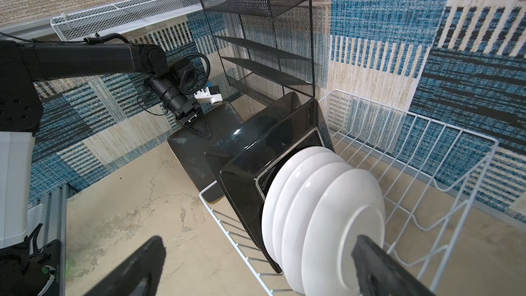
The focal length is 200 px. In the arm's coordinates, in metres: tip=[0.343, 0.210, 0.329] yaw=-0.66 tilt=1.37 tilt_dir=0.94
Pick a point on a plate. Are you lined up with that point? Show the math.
Plate: at (315, 185)
Where the gripper would land if lowered vertically: below the image
Offset right in the image: about 0.062 m
Offset up in the image: about 0.129 m
Image right, in the arm's axes = (cos(yaw), sin(yaw)) = (cos(-0.66), sin(-0.66)) = (0.790, -0.613)
Image up, in the arm's axes = (-sin(yaw), cos(yaw)) = (0.613, 0.790)
Move = offset right * image right + offset up * image up = 0.062 * (0.790, -0.613) + 0.129 * (0.613, 0.790) = (0.128, 0.064) m
New position = tip + move = (0.343, 0.210) + (0.128, 0.064) = (0.471, 0.274) m
Distance to move = sqrt(0.128^2 + 0.064^2) = 0.143 m
Lined up (within 0.02 m)? 0.143 >= 0.02, so no
